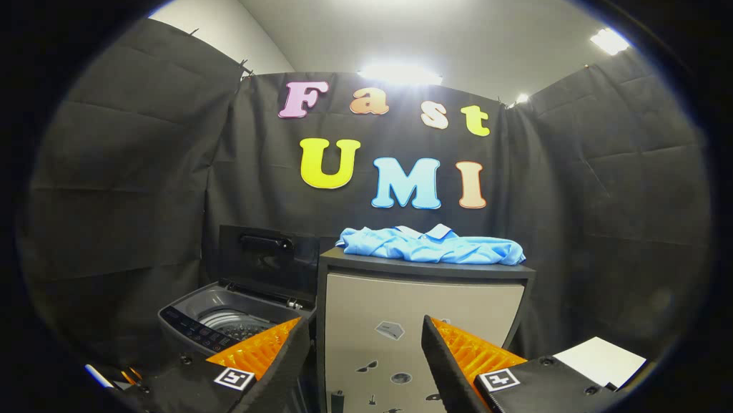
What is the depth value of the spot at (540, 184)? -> I'd estimate 997 mm.
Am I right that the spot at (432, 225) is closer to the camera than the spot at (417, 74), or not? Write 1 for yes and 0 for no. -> 1
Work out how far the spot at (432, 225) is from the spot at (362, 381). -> ~926 mm
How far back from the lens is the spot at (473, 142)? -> 1239 mm or so.
